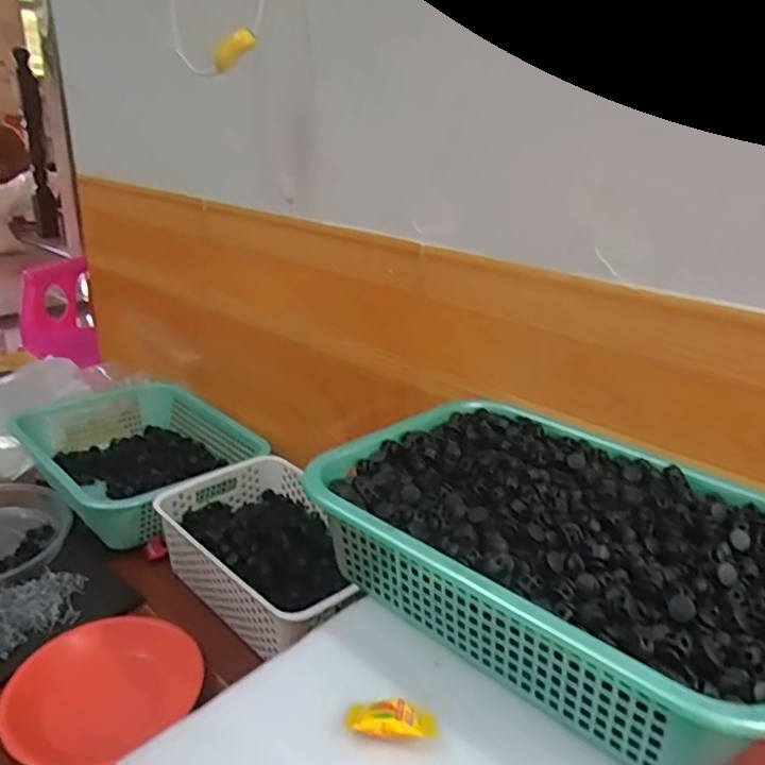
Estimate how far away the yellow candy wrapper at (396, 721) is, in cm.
42.1
